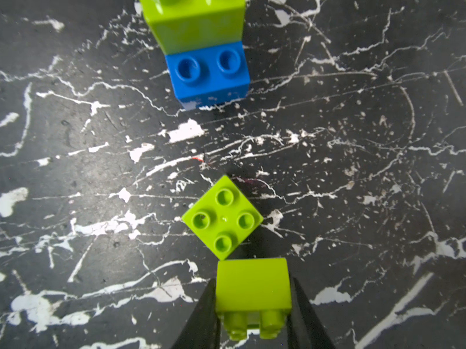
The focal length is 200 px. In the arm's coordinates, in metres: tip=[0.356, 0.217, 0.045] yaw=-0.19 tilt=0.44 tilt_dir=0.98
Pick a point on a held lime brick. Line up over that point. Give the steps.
Held lime brick: at (252, 273)
Going straight down, the gripper lands at: (257, 288)
Error right in the picture ≈ -0.004 m
Error up in the picture ≈ 0.014 m
Picture right, in the arm's axes = (cos(yaw), sin(yaw)) = (cos(-0.19), sin(-0.19)) = (0.982, -0.189)
Picture up, in the arm's axes = (-sin(yaw), cos(yaw)) = (0.189, 0.982)
Move = error right × picture right + error up × picture up = -0.004 × (0.982, -0.189) + 0.014 × (0.189, 0.982) = (-0.001, 0.015) m
Goal = tip + move = (0.356, 0.217) + (-0.001, 0.015) = (0.355, 0.232) m
Length of the move = √((-0.001)² + 0.015²) = 0.015 m
Lined up to begin with (within 0.02 m)? 0.015 < 0.02, so yes
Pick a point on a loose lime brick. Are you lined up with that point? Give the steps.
Loose lime brick: at (222, 218)
Going straight down, the gripper lands at: (257, 288)
Error right in the picture ≈ -0.016 m
Error up in the picture ≈ 0.030 m
Picture right, in the arm's axes = (cos(yaw), sin(yaw)) = (cos(-0.19), sin(-0.19)) = (0.982, -0.189)
Picture up, in the arm's axes = (-sin(yaw), cos(yaw)) = (0.189, 0.982)
Move = error right × picture right + error up × picture up = -0.016 × (0.982, -0.189) + 0.030 × (0.189, 0.982) = (-0.010, 0.032) m
Goal = tip + move = (0.356, 0.217) + (-0.010, 0.032) = (0.346, 0.249) m
Length of the move = √((-0.010)² + 0.032²) = 0.034 m
Lined up (within 0.02 m)? 0.034 ≥ 0.02, so no
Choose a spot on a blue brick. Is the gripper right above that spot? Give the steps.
Blue brick: at (210, 76)
Going straight down, the gripper lands at: (257, 288)
Error right in the picture ≈ -0.021 m
Error up in the picture ≈ 0.090 m
Picture right, in the arm's axes = (cos(yaw), sin(yaw)) = (cos(-0.19), sin(-0.19)) = (0.982, -0.189)
Picture up, in the arm's axes = (-sin(yaw), cos(yaw)) = (0.189, 0.982)
Move = error right × picture right + error up × picture up = -0.021 × (0.982, -0.189) + 0.090 × (0.189, 0.982) = (-0.004, 0.092) m
Goal = tip + move = (0.356, 0.217) + (-0.004, 0.092) = (0.352, 0.309) m
Length of the move = √((-0.004)² + 0.092²) = 0.092 m
Lined up (within 0.02 m)? 0.092 ≥ 0.02, so no
